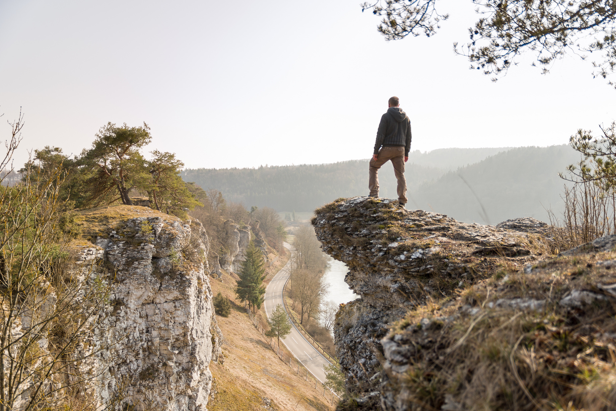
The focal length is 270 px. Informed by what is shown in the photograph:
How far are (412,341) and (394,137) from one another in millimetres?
5345

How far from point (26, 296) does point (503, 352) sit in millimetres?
7205

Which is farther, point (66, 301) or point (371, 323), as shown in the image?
point (66, 301)

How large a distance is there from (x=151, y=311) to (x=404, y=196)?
422 inches

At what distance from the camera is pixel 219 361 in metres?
17.7

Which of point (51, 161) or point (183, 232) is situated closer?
point (183, 232)

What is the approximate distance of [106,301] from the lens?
32.3ft

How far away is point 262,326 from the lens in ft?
108

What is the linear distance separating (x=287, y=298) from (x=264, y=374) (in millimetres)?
20714

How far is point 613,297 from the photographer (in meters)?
1.84

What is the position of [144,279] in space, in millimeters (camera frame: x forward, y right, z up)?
(10938, -6569, -2960)

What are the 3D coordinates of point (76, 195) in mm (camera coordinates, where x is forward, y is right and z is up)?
(15719, -13353, 582)

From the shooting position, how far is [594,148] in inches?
190

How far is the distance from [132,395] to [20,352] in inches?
247

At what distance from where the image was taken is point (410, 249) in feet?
18.2

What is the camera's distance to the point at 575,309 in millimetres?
1909

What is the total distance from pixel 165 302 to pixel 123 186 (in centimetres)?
726

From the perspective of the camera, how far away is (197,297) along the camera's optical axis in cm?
1260

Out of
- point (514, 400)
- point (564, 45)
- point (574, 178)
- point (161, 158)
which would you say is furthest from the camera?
point (161, 158)

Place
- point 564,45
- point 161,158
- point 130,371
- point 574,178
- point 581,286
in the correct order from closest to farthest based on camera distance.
1. point 581,286
2. point 564,45
3. point 574,178
4. point 130,371
5. point 161,158

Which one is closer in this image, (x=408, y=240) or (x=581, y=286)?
(x=581, y=286)

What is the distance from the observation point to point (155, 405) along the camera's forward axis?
1097 cm

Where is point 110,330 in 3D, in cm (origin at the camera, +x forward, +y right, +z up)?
(995, -722, -456)
